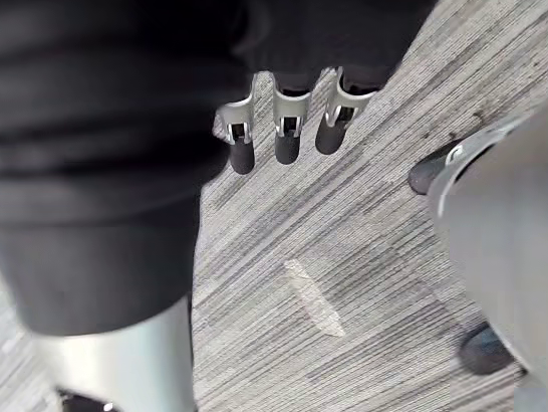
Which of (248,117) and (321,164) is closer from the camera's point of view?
(248,117)

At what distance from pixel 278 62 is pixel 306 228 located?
54.3 centimetres

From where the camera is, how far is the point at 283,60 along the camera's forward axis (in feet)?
0.245

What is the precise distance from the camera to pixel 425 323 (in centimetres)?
55.0

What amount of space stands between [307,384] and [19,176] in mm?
706

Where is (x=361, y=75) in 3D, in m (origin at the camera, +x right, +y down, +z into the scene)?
(0.028, -0.042, 0.106)

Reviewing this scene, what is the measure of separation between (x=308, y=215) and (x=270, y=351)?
31.0 cm

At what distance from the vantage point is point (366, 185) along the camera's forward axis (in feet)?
1.859

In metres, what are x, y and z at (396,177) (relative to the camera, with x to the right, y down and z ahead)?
(0.210, -0.048, 0.550)

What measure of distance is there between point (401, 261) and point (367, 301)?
0.098 meters

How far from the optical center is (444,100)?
523 mm

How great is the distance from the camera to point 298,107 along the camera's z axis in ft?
0.475

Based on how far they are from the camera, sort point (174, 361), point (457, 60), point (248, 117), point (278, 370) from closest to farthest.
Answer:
point (174, 361) < point (248, 117) < point (457, 60) < point (278, 370)

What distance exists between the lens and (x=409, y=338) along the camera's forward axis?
0.559m

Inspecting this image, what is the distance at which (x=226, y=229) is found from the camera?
2.196ft

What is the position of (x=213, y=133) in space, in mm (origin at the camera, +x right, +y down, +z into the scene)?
(-13, -15, 63)

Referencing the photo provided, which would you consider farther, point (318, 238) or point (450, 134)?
point (318, 238)

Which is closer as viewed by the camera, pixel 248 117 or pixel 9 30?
pixel 9 30

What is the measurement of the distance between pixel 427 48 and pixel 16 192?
61.6cm

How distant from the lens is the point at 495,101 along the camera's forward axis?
50.3cm

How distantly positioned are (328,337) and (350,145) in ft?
1.225

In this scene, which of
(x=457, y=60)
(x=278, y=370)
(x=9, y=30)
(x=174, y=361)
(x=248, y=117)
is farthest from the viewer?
(x=278, y=370)

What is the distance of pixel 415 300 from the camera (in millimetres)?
553
